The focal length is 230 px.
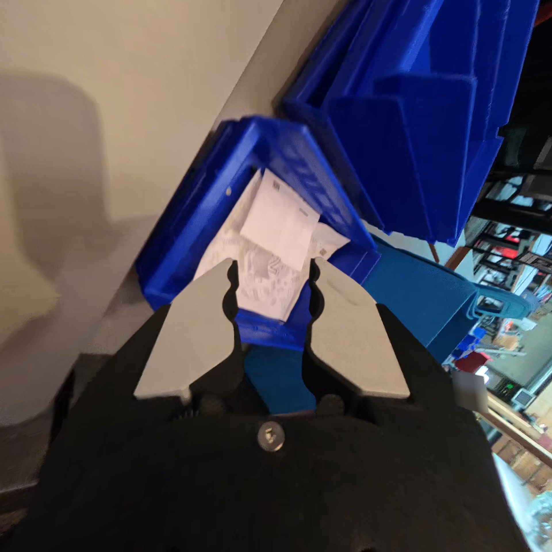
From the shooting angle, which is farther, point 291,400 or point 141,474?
point 291,400

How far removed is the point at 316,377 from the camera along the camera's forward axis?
72mm

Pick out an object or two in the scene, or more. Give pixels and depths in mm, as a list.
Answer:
- blue bin (209, 209): 226 mm
- teal seat (418, 298): 348 mm

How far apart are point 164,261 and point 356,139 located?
0.252m

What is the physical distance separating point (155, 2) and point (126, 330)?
1.161ft

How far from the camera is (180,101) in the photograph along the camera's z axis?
0.570ft

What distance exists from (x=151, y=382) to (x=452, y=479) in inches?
2.88

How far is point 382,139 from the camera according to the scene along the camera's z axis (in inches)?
9.76

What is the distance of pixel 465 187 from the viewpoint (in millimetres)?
394

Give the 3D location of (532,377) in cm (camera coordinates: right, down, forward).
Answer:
(516.6, 204.4, 465.8)

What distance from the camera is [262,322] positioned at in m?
0.364

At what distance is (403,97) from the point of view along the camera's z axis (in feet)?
0.658

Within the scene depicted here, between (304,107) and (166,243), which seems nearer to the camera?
(166,243)

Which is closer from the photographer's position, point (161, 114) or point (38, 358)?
point (161, 114)

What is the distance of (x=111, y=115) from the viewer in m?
0.157

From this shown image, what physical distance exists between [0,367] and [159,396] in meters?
0.237

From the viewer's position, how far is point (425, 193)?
29.3cm

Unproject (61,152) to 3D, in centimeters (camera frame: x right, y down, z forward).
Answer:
(-14.1, -8.1, 15.2)
